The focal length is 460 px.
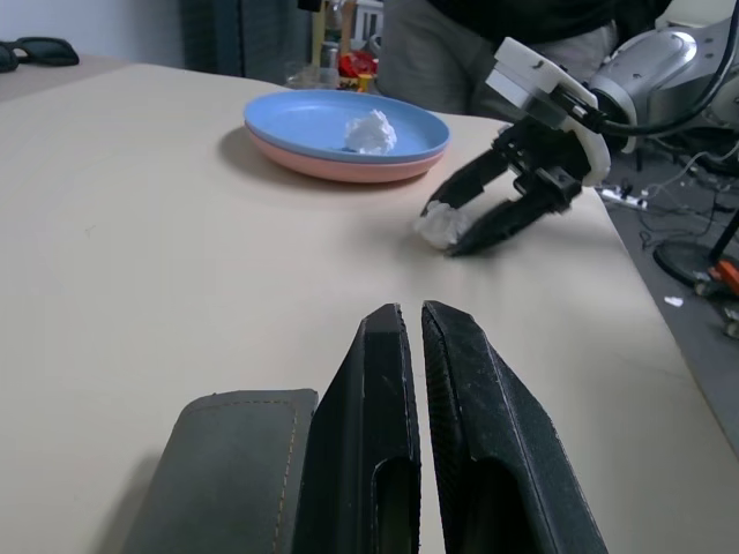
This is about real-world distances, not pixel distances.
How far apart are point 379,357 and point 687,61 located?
32.1 centimetres

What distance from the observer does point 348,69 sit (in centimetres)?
126.5

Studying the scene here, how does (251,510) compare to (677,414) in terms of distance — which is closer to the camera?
(251,510)

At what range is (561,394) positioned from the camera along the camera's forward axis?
221mm

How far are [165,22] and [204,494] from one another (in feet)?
3.63

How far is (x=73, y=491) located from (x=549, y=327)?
0.24 metres

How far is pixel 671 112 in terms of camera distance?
0.29 meters

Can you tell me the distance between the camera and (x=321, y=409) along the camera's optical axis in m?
0.07

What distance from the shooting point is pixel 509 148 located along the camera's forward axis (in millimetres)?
311

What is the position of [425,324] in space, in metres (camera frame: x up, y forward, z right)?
(-0.009, 0.089, 0.011)

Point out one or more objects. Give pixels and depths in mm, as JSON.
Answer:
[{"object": "pink plate", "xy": [345, 169], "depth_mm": 361}]

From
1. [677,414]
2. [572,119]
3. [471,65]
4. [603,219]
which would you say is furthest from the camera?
[471,65]

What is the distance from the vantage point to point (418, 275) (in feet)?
0.95

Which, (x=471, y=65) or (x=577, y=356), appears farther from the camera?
(x=471, y=65)

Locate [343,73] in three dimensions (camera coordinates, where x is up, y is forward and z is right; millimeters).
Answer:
(579, 1274, -78)

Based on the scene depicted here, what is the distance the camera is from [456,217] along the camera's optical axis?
311 mm

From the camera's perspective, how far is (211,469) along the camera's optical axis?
133mm

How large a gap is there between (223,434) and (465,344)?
9.8 cm
